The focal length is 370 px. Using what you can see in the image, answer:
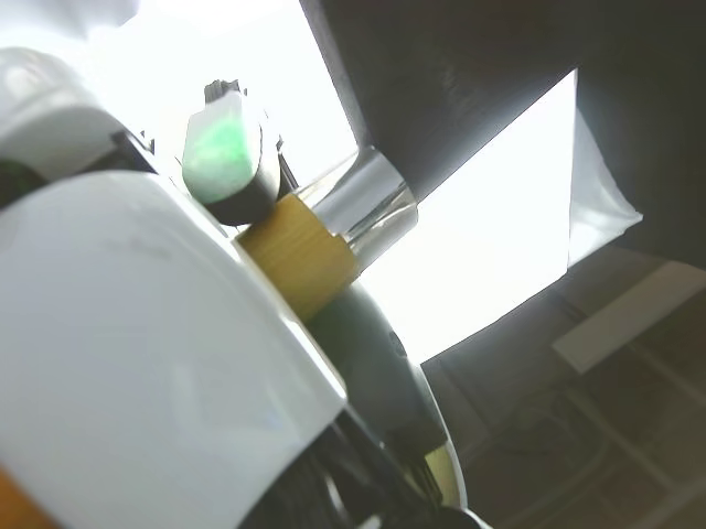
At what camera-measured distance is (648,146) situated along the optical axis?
0.500 m

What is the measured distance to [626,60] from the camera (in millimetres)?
409

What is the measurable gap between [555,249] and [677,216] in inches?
8.41

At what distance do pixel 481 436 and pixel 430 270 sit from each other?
1582mm

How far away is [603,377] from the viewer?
1.735 m

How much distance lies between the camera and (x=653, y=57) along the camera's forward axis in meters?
0.404

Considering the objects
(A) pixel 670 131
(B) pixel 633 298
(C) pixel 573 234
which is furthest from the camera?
(B) pixel 633 298

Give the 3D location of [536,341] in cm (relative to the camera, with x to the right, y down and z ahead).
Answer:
(82.0, 21.9, 176.1)

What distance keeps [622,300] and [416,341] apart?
1.461 meters

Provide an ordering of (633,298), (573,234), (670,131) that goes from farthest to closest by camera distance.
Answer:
(633,298) > (573,234) > (670,131)

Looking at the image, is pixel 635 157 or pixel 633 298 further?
pixel 633 298

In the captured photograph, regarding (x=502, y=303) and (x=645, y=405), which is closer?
(x=502, y=303)

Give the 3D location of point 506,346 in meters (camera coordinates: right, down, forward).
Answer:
(0.683, 0.248, 1.787)

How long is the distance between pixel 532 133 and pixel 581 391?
169.2 cm

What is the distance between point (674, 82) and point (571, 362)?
4.910 feet

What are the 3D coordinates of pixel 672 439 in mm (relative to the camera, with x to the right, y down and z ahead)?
(1395, 656, 1618)

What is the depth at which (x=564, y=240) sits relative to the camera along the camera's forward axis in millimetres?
625

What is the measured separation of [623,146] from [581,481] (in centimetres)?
181.3

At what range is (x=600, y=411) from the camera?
1758 mm

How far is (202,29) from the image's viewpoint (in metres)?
0.270

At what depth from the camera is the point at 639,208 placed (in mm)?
593

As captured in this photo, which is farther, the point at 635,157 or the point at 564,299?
the point at 564,299

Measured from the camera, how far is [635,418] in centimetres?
171.3
